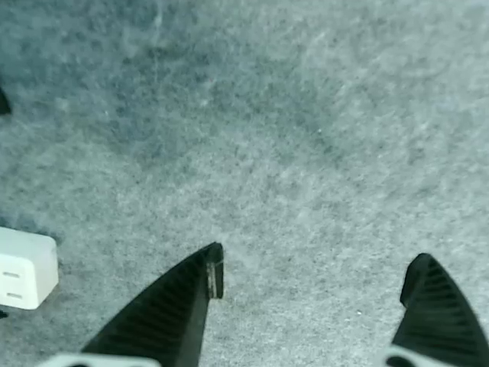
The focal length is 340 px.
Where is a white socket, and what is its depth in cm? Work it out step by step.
Position in the image: (27, 267)
Edges: (29, 232), (29, 310)
Span in the image = 310 − 232 = 78 px
True span ≈ 3.4 cm
Depth = focal length × true span / span in the image = 340 × 3.4 / 78 = 14.8 cm
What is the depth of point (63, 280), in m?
0.170
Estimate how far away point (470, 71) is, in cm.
12.8
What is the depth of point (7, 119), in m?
0.135
